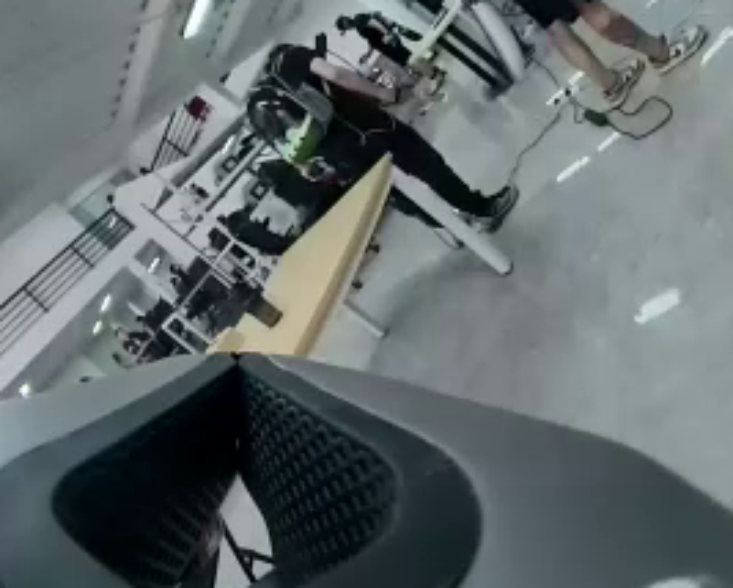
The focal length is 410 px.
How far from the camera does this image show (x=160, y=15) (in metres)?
2.577

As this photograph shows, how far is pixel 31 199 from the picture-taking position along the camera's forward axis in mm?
2891

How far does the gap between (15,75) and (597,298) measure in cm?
330.9

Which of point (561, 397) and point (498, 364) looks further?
point (498, 364)

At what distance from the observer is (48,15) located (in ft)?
5.356

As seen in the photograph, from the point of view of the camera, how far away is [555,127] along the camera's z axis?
223.6 centimetres

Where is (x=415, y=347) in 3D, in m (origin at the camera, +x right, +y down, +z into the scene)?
(0.248, 0.269, 2.244)

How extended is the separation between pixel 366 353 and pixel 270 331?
48.71 inches

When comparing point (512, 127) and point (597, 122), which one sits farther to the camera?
point (512, 127)

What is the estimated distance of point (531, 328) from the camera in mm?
1657

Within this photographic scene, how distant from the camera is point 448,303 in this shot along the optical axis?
7.348 feet

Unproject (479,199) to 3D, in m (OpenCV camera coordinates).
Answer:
(0.649, -0.505, 2.388)

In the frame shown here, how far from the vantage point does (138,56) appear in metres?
2.913

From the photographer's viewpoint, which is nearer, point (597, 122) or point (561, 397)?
point (561, 397)

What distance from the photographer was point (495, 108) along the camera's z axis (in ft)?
10.254

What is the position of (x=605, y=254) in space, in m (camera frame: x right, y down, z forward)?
(0.866, -0.097, 1.520)

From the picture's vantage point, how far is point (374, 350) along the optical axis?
8.390 feet

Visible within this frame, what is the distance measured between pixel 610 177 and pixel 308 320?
1372 mm

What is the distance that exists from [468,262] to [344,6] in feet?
12.025

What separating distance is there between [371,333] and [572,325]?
4.645 feet

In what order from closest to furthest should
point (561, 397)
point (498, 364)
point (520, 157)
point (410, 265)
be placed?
1. point (561, 397)
2. point (498, 364)
3. point (520, 157)
4. point (410, 265)

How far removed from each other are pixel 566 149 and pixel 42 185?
4.069 metres

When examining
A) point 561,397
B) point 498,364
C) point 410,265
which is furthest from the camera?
point 410,265
